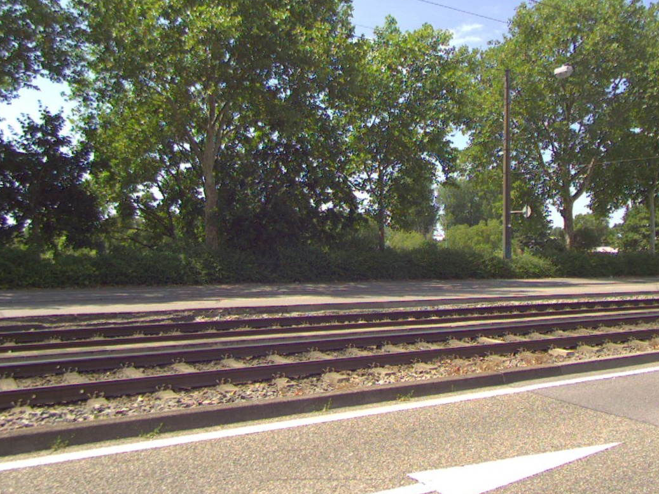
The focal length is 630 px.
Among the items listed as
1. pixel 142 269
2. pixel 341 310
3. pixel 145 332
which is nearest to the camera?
pixel 145 332

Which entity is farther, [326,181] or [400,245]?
[326,181]

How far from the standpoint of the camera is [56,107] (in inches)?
992

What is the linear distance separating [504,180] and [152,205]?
805 inches

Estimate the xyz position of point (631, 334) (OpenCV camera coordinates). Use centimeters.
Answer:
(517, 144, 1089)

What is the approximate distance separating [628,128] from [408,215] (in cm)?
1618

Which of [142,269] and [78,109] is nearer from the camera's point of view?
[142,269]

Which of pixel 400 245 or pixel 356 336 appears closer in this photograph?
pixel 356 336

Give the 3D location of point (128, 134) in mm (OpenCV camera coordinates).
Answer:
(-10166, -5453, 31310)

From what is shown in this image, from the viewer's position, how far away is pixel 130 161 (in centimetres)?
2809

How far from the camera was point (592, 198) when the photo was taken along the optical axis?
43.5 m

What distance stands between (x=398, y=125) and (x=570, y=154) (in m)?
15.0

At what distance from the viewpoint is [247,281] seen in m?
24.0

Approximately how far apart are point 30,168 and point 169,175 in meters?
17.8

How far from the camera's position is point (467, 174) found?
4319 centimetres

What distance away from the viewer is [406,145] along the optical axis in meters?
30.5

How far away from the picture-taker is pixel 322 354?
28.2 feet

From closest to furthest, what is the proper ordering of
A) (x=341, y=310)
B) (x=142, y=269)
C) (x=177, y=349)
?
(x=177, y=349)
(x=341, y=310)
(x=142, y=269)

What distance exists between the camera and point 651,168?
45.6 m

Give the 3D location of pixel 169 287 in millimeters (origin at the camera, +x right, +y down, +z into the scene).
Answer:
(-5421, 1322, 21081)

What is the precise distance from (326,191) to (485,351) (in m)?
25.8

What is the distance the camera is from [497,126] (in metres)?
38.9

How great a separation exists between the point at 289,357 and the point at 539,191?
1519 inches
